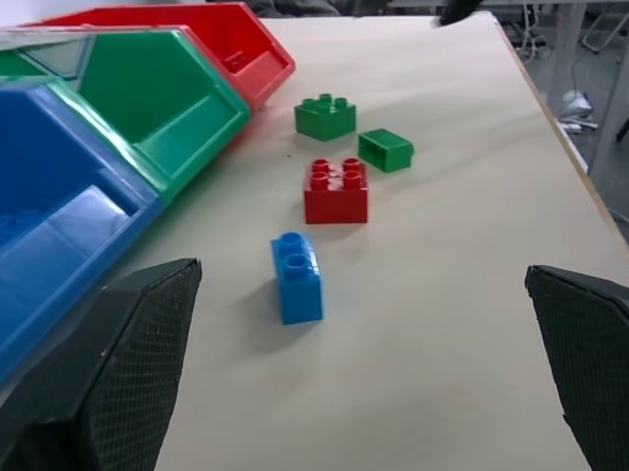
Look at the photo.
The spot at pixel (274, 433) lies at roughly 5.8 in from the camera.
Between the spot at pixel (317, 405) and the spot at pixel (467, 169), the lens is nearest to the spot at pixel (317, 405).
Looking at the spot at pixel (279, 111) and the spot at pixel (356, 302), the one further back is the spot at pixel (279, 111).
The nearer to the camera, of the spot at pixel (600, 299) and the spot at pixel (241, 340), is the spot at pixel (600, 299).
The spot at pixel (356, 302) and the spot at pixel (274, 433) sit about 2.7 in from each other.
